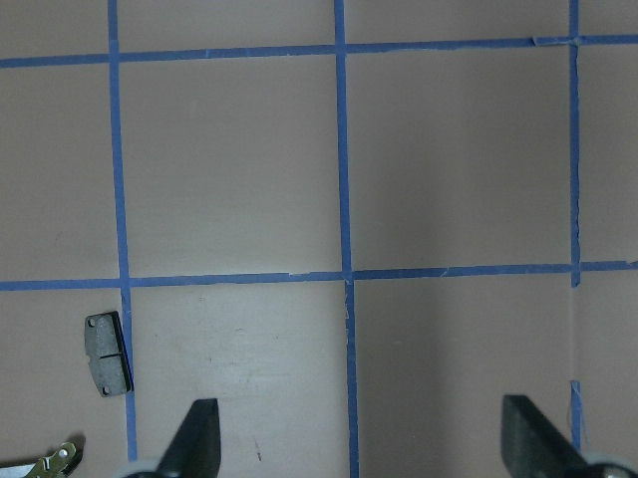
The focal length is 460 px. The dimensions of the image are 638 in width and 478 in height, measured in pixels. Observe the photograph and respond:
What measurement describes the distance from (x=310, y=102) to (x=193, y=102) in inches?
4.87

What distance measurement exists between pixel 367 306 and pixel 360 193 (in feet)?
0.40

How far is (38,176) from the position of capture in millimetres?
496

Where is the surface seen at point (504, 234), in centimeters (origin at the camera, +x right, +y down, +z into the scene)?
(19.5, -0.7, 49.3)

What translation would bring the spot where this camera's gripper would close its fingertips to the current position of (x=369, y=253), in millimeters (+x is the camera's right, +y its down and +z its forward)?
(39, -44, 335)

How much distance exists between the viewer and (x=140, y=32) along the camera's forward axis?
489 millimetres

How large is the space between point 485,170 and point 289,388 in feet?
1.03

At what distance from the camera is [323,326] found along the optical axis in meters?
0.50

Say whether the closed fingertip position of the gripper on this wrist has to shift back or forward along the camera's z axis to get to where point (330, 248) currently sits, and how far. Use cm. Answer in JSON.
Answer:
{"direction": "forward", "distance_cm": 33.5}

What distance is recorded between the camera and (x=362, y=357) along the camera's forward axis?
499 millimetres

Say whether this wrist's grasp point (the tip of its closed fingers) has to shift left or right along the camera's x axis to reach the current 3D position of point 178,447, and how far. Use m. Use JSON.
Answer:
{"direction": "left", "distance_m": 0.048}

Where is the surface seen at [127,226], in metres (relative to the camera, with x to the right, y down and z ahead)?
(-0.209, -0.015, 0.497)

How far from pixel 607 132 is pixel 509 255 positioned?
0.541 ft

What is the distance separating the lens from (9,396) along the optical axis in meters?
0.50

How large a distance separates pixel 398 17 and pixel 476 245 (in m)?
0.25

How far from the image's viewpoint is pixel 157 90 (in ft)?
1.61

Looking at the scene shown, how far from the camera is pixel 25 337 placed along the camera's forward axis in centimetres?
50.2

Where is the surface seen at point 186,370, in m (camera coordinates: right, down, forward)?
(-0.146, 0.141, 0.502)

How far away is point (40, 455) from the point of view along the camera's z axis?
1.662 ft

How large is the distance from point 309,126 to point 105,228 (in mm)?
245

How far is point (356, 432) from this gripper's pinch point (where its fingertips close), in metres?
0.38

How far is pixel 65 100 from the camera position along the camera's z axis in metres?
0.49
